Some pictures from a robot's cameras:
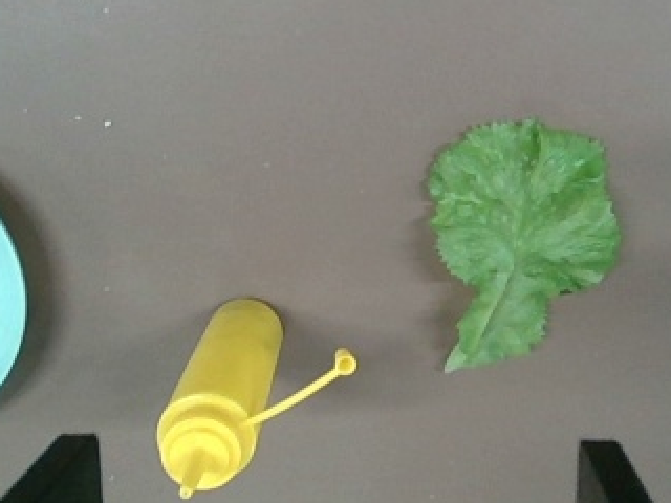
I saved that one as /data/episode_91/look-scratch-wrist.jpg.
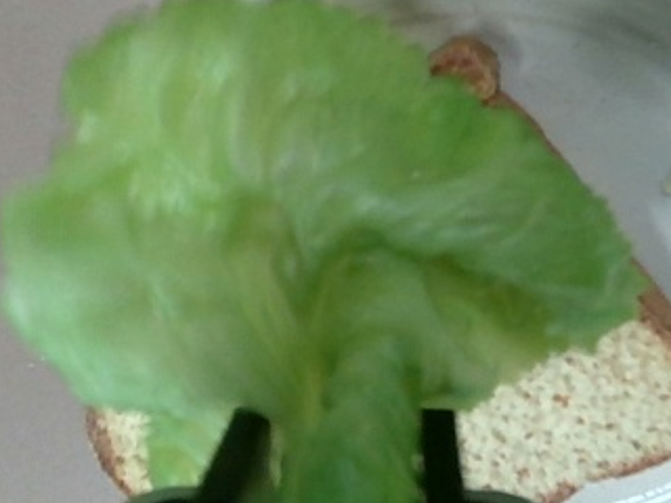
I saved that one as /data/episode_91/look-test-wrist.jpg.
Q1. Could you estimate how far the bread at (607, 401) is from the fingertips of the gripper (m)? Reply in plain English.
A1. It's 0.07 meters.

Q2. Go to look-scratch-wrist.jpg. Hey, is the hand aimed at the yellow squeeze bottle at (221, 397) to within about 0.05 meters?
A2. nope

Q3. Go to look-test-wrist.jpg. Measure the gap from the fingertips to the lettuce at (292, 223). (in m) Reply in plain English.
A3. Around 0.06 meters to the lettuce at (292, 223).

